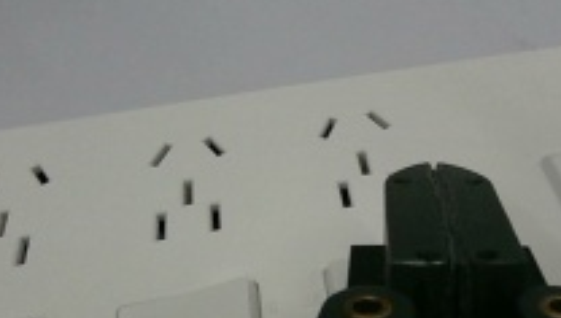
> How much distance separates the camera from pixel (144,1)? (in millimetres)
254
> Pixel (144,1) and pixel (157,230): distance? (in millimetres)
140
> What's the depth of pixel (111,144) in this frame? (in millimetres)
163
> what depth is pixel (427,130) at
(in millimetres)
150
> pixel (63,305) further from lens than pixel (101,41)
no
